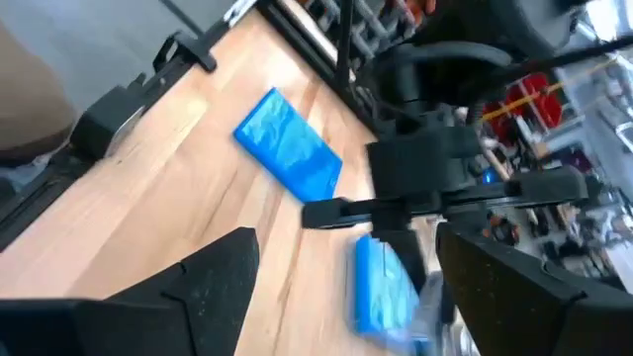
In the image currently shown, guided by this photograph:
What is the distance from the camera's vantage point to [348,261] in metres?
0.47

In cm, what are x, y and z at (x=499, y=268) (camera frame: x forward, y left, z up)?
(7.6, -4.3, -2.1)

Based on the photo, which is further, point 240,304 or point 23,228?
point 23,228

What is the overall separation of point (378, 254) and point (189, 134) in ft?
0.98

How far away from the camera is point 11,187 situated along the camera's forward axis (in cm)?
22.1

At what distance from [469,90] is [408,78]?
1.56 inches

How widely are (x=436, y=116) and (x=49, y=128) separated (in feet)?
0.99

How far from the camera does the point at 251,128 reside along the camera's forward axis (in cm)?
41.7

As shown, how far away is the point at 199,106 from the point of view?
38.2 centimetres

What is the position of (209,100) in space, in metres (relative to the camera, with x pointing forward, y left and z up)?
(0.398, 0.136, 0.098)

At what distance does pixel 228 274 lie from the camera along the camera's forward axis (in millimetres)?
79

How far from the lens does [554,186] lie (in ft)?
0.65

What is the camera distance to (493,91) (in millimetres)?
197

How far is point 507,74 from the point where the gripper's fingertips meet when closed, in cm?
14.7

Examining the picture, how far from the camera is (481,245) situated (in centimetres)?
8.6

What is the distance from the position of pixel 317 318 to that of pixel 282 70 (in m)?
0.41

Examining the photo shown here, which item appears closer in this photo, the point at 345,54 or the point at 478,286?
the point at 478,286

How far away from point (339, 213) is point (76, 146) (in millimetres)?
212

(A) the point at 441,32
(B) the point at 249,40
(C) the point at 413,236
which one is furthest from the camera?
(B) the point at 249,40

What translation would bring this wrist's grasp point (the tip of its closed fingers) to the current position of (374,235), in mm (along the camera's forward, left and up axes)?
(131, -30, -23)

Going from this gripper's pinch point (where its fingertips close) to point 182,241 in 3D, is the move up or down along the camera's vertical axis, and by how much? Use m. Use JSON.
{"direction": "down", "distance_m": 0.038}

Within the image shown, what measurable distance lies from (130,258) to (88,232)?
3.5 centimetres

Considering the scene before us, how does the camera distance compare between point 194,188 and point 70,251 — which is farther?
point 194,188

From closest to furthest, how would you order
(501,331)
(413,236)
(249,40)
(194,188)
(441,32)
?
(501,331) < (441,32) < (413,236) < (194,188) < (249,40)

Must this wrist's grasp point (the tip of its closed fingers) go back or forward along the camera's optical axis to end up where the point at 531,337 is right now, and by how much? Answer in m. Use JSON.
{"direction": "back", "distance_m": 0.042}

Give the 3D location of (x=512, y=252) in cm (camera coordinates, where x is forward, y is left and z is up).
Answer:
(8.3, -5.0, -1.9)

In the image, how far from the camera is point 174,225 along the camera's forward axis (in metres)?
0.29
